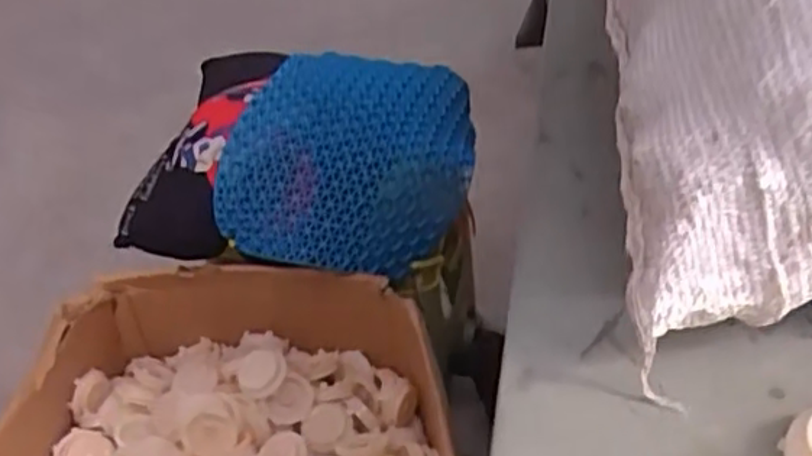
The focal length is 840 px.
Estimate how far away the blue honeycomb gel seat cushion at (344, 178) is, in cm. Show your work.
Edge pixels: (217, 166), (474, 166)
True size ~ 31.6 cm
Size in the image = 474 - 217 = 257 px
Distance from the camera = focal length * true size / size in the image = 840 * 31.6 / 257 = 103.3 cm
